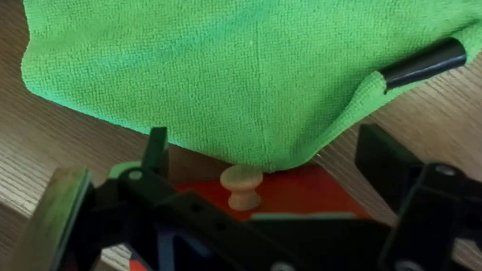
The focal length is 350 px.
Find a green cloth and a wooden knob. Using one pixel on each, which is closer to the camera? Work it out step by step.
Green cloth: pixel (205, 52), depth ≈ 22.0 cm
Wooden knob: pixel (241, 188), depth ≈ 19.0 cm
Comparison: 19.0 < 22.0
Closer to the camera: wooden knob
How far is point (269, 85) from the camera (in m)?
0.224
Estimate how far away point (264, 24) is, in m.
0.215
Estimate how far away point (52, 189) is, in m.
0.105
